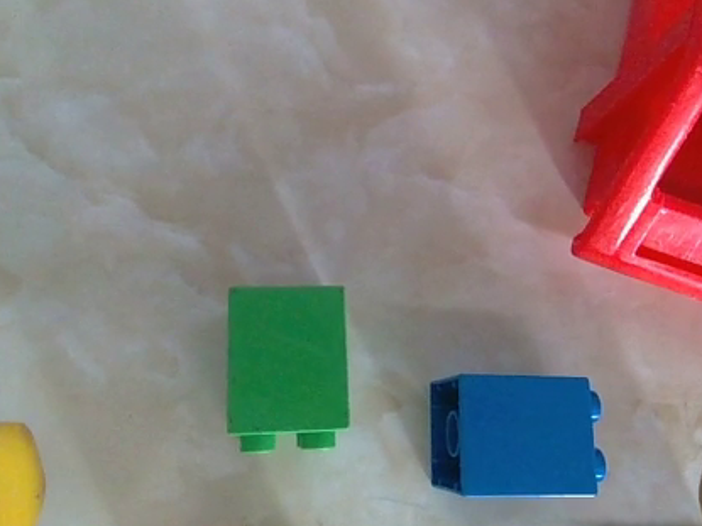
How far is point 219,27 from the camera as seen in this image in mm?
232

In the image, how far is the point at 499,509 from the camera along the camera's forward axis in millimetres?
208

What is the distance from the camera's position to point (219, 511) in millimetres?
197

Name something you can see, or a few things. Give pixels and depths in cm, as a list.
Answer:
- green brick (288, 356): 17.8 cm
- loose blue brick (516, 435): 18.2 cm
- tabletop (92, 61): 22.3 cm

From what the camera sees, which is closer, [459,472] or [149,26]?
[459,472]

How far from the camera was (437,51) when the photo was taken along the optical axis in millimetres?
243

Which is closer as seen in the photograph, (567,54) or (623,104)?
(623,104)

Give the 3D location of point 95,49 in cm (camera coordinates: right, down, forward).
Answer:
(-8.7, -7.3, 22.4)

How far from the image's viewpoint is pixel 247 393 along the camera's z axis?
175 mm

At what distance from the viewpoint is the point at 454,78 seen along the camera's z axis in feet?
0.791

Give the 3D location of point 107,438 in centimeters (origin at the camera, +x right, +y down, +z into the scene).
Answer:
(-7.0, 5.1, 19.7)

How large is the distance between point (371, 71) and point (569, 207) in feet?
0.282

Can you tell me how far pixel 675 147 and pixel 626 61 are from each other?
82 mm

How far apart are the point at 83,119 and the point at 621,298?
192mm

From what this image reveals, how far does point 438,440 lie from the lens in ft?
0.677

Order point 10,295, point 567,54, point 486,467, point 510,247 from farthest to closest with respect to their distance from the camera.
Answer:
point 567,54
point 510,247
point 10,295
point 486,467

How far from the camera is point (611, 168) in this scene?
0.711 feet
